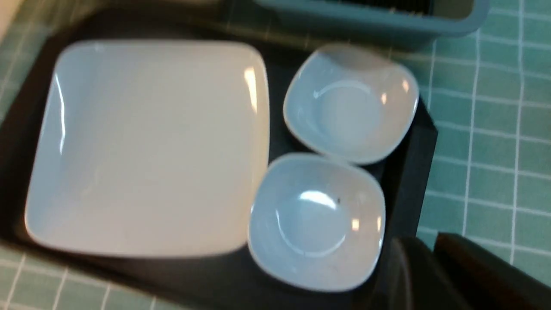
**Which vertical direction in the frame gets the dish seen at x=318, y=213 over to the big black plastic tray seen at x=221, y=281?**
down

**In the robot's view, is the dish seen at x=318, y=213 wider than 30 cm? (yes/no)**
no

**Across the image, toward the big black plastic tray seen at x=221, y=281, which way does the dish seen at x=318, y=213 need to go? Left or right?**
left

